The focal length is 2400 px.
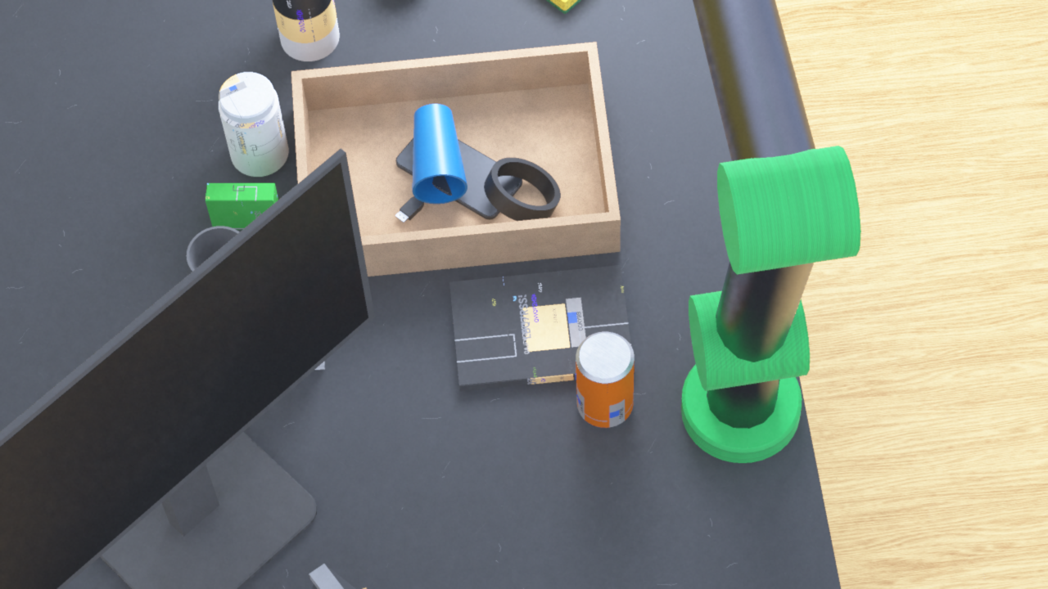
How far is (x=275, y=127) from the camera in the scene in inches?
114.76

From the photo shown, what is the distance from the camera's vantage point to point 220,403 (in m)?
2.571

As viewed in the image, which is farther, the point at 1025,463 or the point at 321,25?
the point at 1025,463

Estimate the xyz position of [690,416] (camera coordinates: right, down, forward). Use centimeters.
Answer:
(19.2, 14.1, 276.7)

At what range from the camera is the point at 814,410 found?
3533 millimetres

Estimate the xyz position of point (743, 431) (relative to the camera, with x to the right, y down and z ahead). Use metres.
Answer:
(0.253, 0.158, 2.756)

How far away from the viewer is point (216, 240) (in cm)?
286.3

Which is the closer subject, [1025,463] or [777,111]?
[777,111]

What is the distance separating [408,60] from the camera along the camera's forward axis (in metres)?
2.976

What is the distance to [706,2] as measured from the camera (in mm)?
2391

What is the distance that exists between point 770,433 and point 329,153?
67.1cm

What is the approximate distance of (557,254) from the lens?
2911 mm

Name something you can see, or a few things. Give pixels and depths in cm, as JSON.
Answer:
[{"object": "can", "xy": [605, 379], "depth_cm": 269.7}]

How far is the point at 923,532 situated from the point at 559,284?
33.07 inches

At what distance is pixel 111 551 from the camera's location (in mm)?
2733

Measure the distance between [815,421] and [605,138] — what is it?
2.595ft

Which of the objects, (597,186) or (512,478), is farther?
(597,186)

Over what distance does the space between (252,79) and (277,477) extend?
0.489 meters
